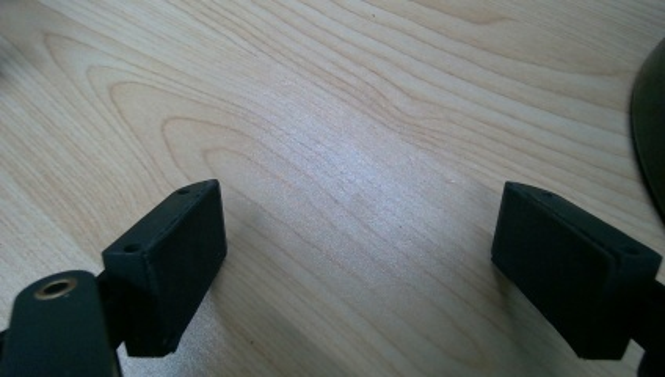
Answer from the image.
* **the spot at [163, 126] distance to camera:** 0.12 metres
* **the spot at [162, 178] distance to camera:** 0.11 metres
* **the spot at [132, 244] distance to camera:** 0.06 metres
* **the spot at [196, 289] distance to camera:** 0.08 metres
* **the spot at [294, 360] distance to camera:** 0.09 metres
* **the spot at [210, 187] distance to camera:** 0.08 metres
